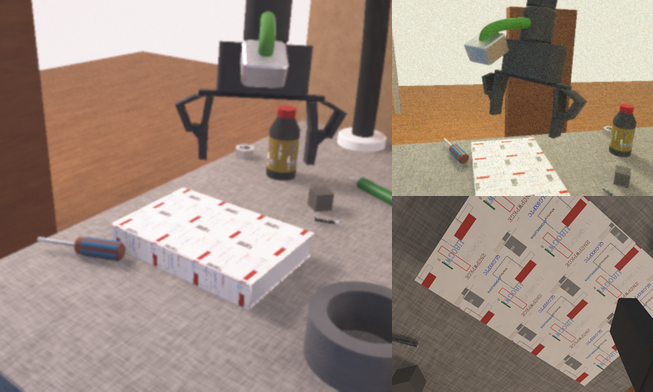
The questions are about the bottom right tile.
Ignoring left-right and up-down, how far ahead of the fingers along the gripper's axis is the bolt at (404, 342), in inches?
Approx. 4.3 inches.
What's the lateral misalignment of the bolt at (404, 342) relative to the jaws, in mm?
Around 119 millimetres to the left.
